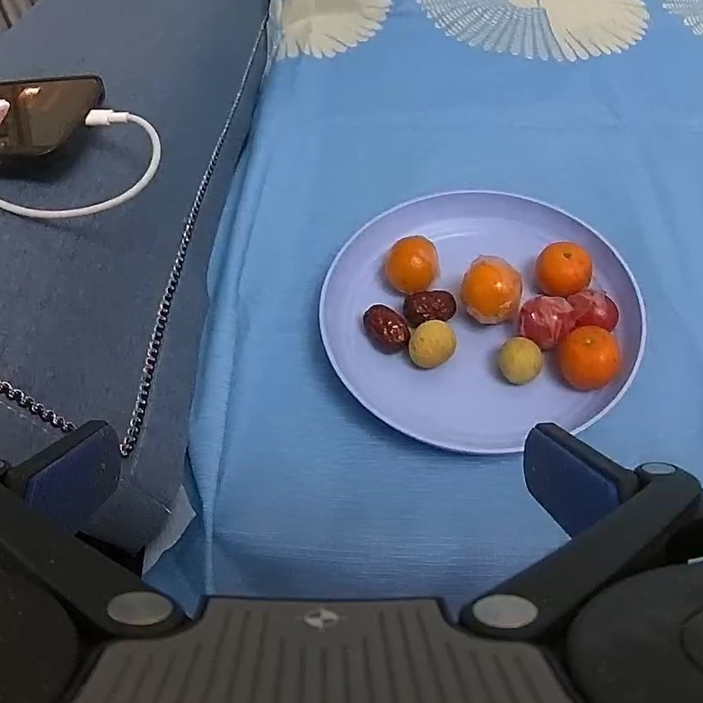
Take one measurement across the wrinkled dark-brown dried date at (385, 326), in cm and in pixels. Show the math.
True size ≈ 3.1 cm
Endpoints: (373, 306), (400, 349)
Apparent size = √((400 - 373)² + (349 - 306)²) = 51 px
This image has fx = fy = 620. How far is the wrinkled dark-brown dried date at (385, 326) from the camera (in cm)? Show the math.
Depth = focal length × true size / apparent size = 620 × 3.1 / 51 = 37.7 cm
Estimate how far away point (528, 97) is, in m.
0.537
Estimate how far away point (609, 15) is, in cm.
60.7
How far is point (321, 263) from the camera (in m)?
0.431
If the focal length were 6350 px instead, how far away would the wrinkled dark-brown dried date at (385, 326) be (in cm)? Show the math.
Depth = focal length × true size / apparent size = 6350 × 3.1 / 51 = 386.0 cm
